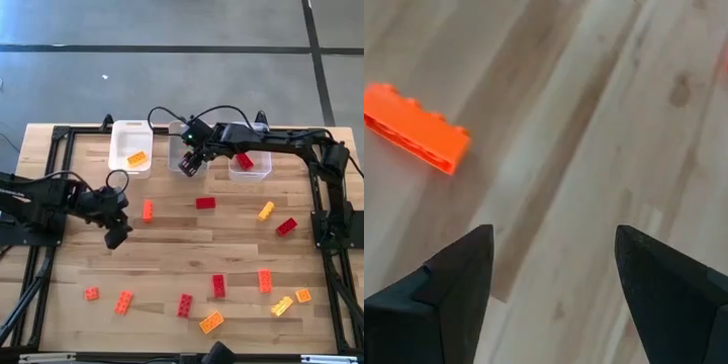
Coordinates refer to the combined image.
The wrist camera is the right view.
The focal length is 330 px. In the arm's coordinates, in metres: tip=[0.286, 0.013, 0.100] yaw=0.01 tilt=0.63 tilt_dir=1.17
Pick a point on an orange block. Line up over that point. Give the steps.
Orange block: pixel (411, 126)
Where the gripper would land: (496, 250)
Offset right in the picture ≈ -0.057 m
Offset up in the picture ≈ 0.070 m
Picture right, in the arm's axes = (cos(yaw), sin(yaw)) = (cos(0.01), sin(0.01)) = (1.000, 0.010)
Picture up, in the arm's axes = (-sin(yaw), cos(yaw)) = (-0.010, 1.000)
Move = offset right × picture right + offset up × picture up = -0.057 × (1.000, 0.010) + 0.070 × (-0.010, 1.000) = (-0.058, 0.069) m
Goal = tip + move = (0.286, 0.013) + (-0.058, 0.069) = (0.228, 0.082) m
Distance to move = √((-0.058)² + 0.069²) = 0.090 m
Lined up already (within 0.02 m)? 0.090 ≥ 0.02, so no
